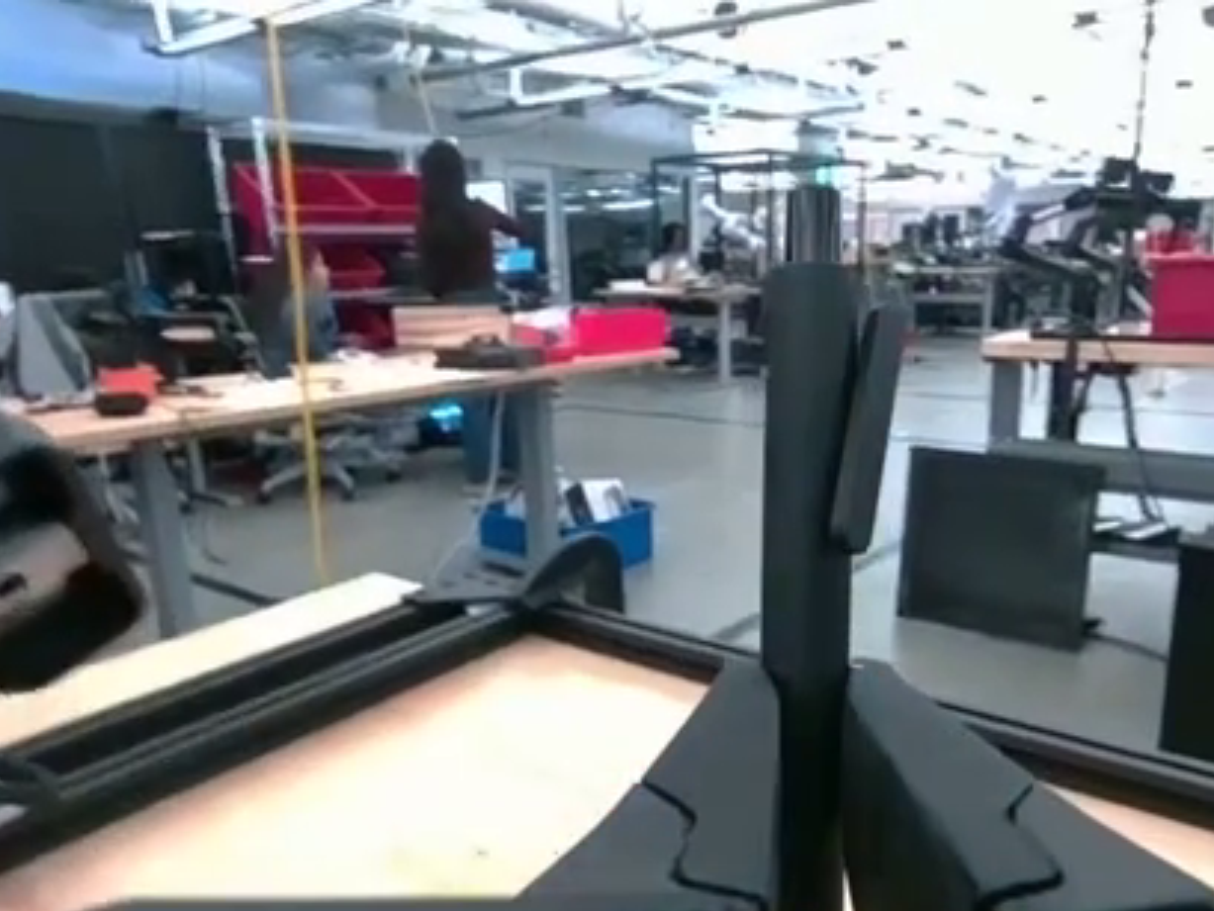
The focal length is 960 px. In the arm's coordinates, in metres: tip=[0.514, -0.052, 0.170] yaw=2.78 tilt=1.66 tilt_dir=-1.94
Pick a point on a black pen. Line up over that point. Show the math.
Black pen: at (805, 479)
Spot straight below the gripper: (796, 699)
Gap right in the picture: about 0.002 m
Gap up in the picture: about -0.002 m
Picture right, in the arm's axes = (cos(yaw), sin(yaw)) = (cos(2.78), sin(2.78)) = (-0.935, 0.354)
Picture up, in the arm's axes = (-sin(yaw), cos(yaw)) = (-0.354, -0.935)
Move = gap right * picture right + gap up * picture up = 0.002 * (-0.935, 0.354) + (-0.002) * (-0.354, -0.935) = (-0.001, 0.003) m
Target = tip + move = (0.514, -0.052) + (-0.001, 0.003) = (0.513, -0.049) m
Distance to move = sqrt((-0.001)^2 + 0.003^2) = 0.003 m
Lined up to begin with (within 0.02 m)? 0.003 < 0.02, so yes
